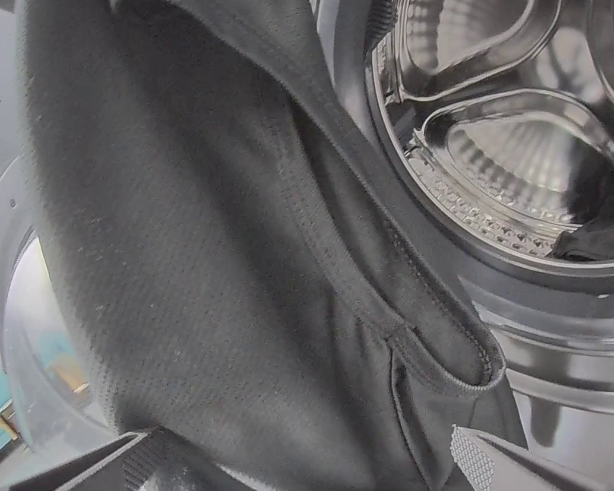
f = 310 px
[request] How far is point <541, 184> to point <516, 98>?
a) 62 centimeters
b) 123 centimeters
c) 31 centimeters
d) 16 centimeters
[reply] d
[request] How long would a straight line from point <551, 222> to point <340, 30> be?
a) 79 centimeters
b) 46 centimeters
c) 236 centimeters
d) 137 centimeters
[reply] b
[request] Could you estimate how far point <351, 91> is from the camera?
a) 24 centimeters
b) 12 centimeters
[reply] a
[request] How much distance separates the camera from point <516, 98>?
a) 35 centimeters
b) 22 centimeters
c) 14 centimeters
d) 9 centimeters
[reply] a
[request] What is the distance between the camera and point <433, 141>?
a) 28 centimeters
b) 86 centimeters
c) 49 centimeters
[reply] c
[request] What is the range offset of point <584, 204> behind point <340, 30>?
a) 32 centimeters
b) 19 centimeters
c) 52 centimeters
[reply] b
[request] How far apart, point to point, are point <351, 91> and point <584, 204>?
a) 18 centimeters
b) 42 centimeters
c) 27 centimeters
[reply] b
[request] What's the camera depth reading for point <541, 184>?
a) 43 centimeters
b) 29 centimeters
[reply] a
